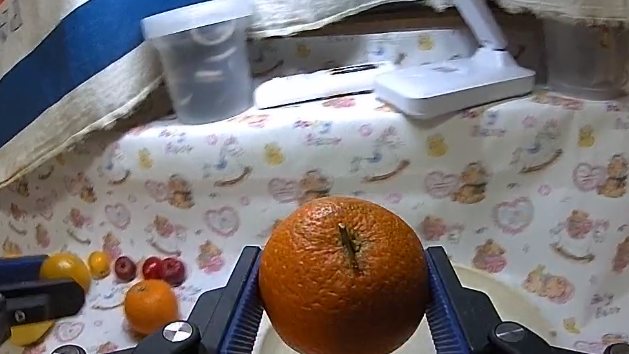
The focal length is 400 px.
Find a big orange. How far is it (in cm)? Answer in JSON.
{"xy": [342, 272], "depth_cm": 9.2}
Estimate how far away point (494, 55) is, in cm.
32.8
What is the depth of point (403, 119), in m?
0.307
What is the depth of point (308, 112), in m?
0.333
